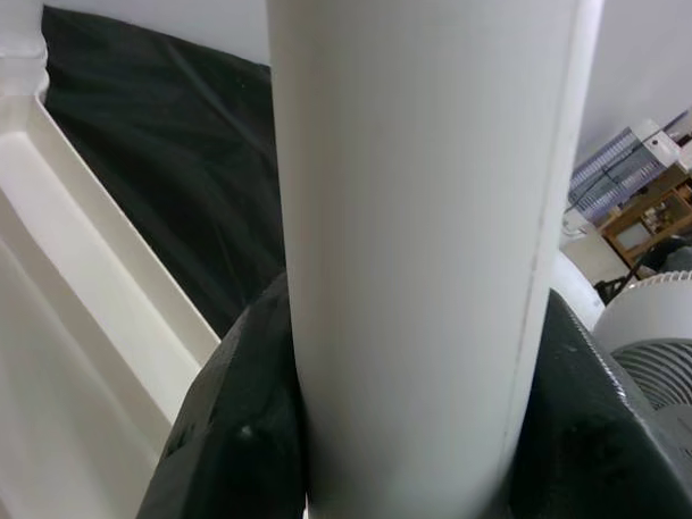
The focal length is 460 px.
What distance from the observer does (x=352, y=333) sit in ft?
0.179

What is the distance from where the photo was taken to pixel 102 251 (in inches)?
11.01

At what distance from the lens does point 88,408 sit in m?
0.240

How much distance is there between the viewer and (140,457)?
0.240 m

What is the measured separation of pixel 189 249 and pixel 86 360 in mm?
102

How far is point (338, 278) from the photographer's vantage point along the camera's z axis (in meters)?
0.054

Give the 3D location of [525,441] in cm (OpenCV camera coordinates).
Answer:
(2.4, 2.4, 6.1)

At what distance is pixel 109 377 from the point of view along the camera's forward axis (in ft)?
0.825

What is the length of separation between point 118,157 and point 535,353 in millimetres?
346

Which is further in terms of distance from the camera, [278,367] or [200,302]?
[200,302]

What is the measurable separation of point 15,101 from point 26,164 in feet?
0.132

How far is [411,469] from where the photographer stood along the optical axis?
0.058m

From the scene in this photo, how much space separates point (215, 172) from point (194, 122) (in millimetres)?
57

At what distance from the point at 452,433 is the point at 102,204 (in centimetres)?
29.0

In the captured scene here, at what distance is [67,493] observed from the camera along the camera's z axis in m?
0.215

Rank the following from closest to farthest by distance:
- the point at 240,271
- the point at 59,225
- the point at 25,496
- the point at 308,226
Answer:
the point at 308,226
the point at 25,496
the point at 59,225
the point at 240,271

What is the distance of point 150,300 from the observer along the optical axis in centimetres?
27.9

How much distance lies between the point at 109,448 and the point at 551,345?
24.3 cm

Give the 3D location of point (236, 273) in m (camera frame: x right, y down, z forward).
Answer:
(-0.081, 0.010, 0.342)

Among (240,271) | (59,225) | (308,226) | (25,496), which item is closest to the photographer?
(308,226)

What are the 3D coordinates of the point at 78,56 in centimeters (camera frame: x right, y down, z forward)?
(-20.9, -15.9, 35.9)

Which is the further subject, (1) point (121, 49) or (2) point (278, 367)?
(1) point (121, 49)
